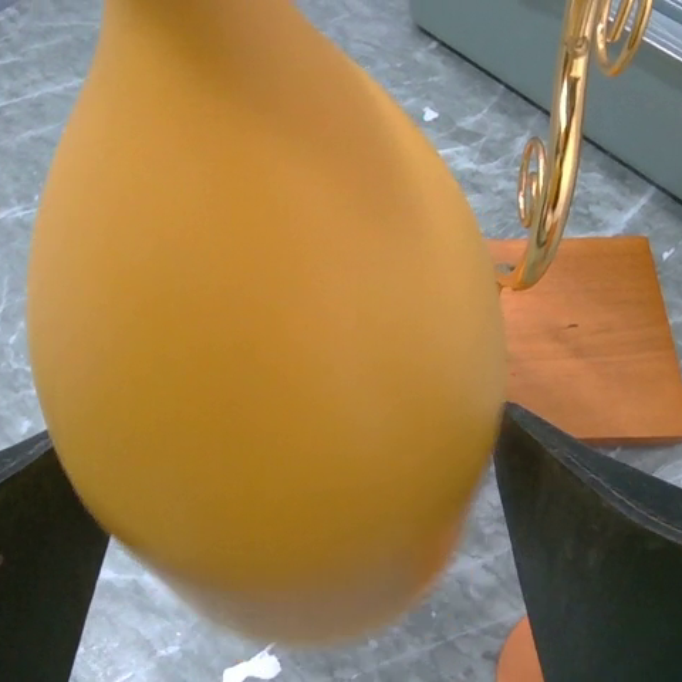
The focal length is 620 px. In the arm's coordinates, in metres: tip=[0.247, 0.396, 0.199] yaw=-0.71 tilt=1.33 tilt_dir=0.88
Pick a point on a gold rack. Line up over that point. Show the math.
Gold rack: pixel (591, 31)
Spot straight below the gripper: (309, 415)
Error right in the image ≈ 0.081 m
Error up in the image ≈ 0.108 m
Image right, in the arm's axes = (cos(yaw), sin(yaw)) = (cos(-0.71), sin(-0.71)) = (0.758, -0.652)
Image up, in the arm's axes = (-sin(yaw), cos(yaw)) = (0.652, 0.758)
Move = error right · image right + error up · image up = 0.081 · (0.758, -0.652) + 0.108 · (0.652, 0.758) = (0.132, 0.029) m
Goal = tip + move = (0.247, 0.396) + (0.132, 0.029) = (0.379, 0.425) m
Distance to move = √(0.132² + 0.029²) = 0.135 m
Already lined up (within 0.02 m)? 0.135 ≥ 0.02, so no
